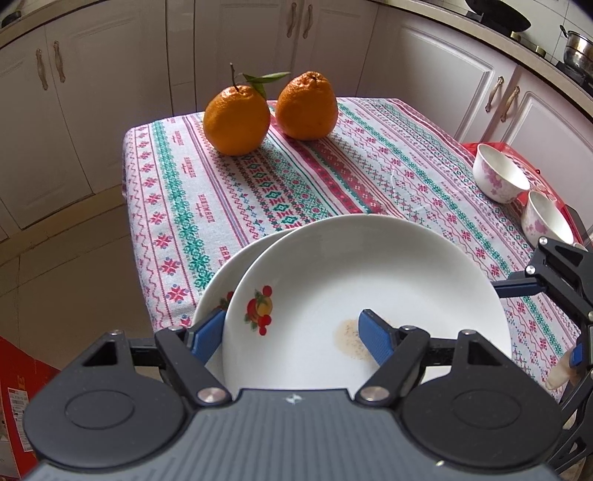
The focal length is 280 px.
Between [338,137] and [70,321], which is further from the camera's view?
[70,321]

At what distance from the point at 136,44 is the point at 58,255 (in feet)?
2.641

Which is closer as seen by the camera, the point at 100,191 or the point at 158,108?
the point at 158,108

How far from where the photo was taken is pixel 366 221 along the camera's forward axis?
176mm

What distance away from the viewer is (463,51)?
0.616 metres

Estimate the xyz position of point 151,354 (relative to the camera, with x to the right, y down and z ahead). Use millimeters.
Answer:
(-52, 39, 86)

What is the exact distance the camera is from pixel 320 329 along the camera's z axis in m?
0.160

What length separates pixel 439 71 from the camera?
0.746m

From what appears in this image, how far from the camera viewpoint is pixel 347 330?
0.161 m

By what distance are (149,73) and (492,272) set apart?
3.177 feet

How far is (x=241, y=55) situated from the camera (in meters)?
0.762

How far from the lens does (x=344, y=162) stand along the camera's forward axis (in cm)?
33.2

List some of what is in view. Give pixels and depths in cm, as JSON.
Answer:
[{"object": "white plate", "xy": [352, 281], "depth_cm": 17.8}, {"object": "patterned tablecloth", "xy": [334, 178], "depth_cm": 30.7}]

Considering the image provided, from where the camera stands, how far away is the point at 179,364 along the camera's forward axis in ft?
0.233

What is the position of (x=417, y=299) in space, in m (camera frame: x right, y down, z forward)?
(0.084, 0.035, 0.172)

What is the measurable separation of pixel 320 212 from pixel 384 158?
0.527 feet

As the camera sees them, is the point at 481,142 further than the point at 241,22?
Yes

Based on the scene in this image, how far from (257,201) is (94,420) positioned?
24.4 cm
